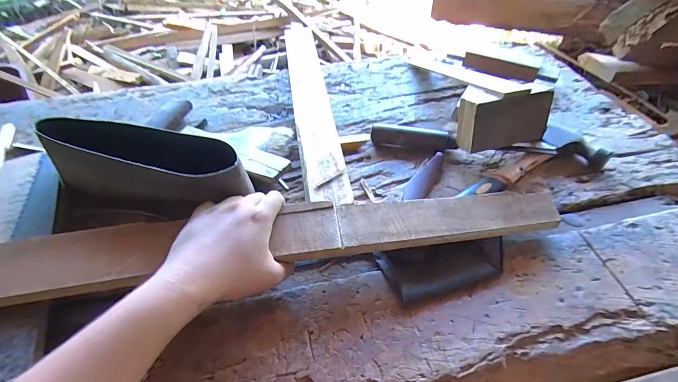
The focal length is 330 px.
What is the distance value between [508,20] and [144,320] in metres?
1.766

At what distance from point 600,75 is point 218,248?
1.355 meters

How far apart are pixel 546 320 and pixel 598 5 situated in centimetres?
152.1

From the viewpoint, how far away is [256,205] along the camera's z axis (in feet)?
1.117

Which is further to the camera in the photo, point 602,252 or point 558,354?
point 602,252

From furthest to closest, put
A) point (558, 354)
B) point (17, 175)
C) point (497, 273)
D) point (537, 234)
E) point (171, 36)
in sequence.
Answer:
point (171, 36) > point (17, 175) > point (537, 234) > point (497, 273) > point (558, 354)

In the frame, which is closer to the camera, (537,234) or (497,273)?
(497,273)

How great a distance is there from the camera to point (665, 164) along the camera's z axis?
0.445 meters

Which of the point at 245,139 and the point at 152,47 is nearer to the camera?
the point at 245,139

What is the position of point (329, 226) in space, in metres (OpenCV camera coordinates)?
(-0.010, 0.038, 0.354)

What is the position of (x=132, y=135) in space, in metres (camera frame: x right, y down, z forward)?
(-0.244, -0.066, 0.388)

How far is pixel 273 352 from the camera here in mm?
313

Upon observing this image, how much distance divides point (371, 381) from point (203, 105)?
512mm

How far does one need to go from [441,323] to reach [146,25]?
2.206 metres

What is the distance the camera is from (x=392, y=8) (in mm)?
2551

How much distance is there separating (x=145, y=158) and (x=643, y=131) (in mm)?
694

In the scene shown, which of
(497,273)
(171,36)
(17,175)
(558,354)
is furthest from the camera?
(171,36)

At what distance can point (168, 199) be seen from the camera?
1.443 ft

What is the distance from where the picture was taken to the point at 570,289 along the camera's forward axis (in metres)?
0.335

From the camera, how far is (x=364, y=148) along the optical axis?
1.657 ft

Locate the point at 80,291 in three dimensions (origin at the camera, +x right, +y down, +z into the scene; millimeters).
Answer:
(-249, 97, 317)

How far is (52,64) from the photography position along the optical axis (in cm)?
126.7

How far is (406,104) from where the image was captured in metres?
0.567
